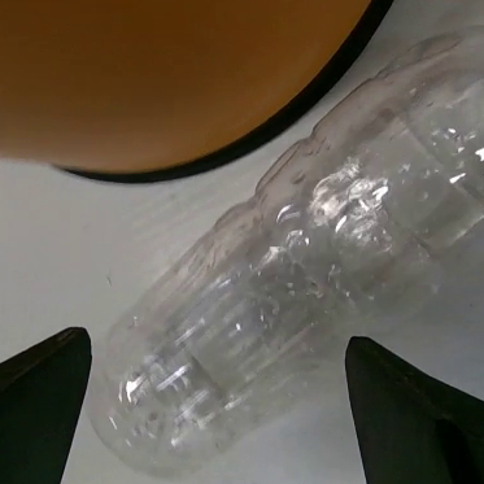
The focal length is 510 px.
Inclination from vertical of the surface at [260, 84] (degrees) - 3 deg
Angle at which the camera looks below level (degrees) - 71 deg
